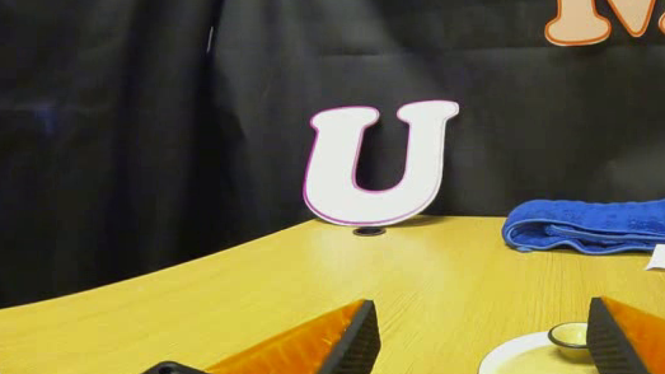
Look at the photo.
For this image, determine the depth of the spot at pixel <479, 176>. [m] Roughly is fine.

0.78 m.

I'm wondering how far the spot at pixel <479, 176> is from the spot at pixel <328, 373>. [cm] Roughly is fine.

It's about 75 cm.

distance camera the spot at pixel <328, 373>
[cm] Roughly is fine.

About 10 cm from the camera.

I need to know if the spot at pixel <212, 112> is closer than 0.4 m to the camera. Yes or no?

No.

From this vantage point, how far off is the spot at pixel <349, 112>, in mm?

The spot at pixel <349, 112> sits about 884 mm away.

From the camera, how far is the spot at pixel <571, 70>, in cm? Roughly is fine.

61 cm from the camera.

